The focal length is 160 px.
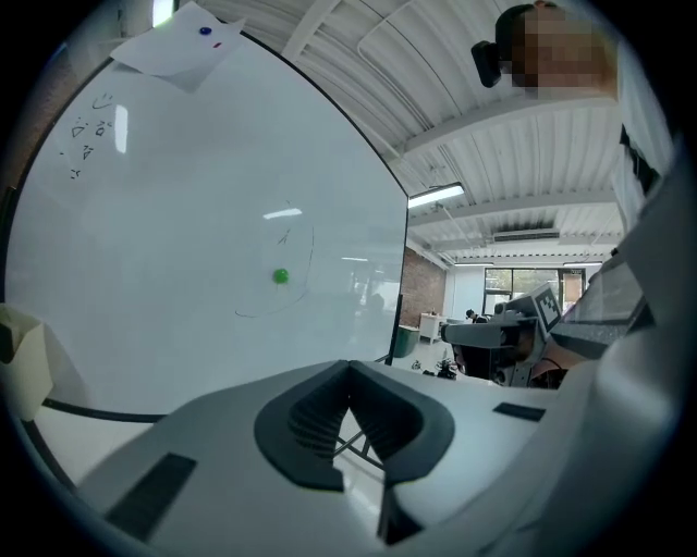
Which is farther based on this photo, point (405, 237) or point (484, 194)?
point (484, 194)

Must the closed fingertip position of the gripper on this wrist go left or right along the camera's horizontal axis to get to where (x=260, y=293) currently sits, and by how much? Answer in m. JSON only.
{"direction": "left", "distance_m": 0.187}

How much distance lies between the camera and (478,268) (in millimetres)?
4683

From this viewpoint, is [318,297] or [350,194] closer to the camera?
[318,297]

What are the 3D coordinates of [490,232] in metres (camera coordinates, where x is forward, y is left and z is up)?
(3.347, -3.545, 1.092)

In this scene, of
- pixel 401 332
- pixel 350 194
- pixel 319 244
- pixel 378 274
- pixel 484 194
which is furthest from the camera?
pixel 401 332

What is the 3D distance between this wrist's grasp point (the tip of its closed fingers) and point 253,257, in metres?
0.28

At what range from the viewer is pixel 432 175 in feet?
7.04

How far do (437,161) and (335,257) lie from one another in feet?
7.88

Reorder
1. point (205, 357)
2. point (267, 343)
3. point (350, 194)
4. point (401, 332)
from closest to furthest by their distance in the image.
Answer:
point (205, 357) < point (267, 343) < point (350, 194) < point (401, 332)

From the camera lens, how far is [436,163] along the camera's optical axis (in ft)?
6.20

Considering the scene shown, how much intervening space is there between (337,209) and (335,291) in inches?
9.50

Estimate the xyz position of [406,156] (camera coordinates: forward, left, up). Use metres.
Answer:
(1.711, -0.696, 1.477)

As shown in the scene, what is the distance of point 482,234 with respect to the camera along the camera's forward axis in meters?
3.59

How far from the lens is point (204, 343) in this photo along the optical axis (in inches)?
8.61

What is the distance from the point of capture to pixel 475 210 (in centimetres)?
256.8

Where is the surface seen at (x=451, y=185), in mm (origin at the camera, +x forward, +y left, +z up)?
(1805, -1327, 1185)

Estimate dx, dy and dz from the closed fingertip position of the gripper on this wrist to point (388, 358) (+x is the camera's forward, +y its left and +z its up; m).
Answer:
(0.729, -0.201, -0.408)

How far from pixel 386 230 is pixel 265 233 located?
53.0 cm

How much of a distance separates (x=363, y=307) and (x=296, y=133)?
58.1 cm

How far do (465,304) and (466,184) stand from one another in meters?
4.26

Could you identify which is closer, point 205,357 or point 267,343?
point 205,357

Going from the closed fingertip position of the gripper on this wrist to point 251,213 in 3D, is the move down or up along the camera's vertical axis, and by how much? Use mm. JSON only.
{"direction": "up", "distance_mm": 173}

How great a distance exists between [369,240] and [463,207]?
3.26 m

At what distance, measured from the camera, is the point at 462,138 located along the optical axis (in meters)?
1.37

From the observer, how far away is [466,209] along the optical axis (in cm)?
269.7

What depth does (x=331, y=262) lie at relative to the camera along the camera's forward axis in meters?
0.46
